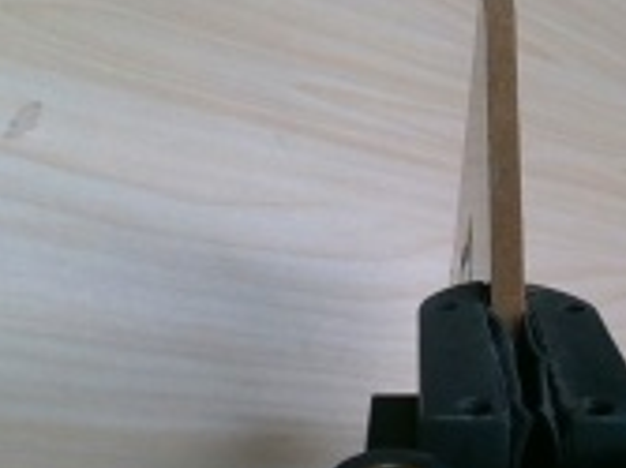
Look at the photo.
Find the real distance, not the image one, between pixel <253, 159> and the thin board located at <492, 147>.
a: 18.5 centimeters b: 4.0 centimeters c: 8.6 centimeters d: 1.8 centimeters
a

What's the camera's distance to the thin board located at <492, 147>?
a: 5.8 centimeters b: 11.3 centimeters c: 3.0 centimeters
b

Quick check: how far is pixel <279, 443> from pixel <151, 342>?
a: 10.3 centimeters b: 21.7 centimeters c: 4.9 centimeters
c

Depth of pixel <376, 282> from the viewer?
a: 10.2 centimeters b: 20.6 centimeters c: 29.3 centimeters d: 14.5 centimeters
c

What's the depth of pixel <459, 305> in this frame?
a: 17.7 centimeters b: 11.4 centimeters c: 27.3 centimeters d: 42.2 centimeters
b

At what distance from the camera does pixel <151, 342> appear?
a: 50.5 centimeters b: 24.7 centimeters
b

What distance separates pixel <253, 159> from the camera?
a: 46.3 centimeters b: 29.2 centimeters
b

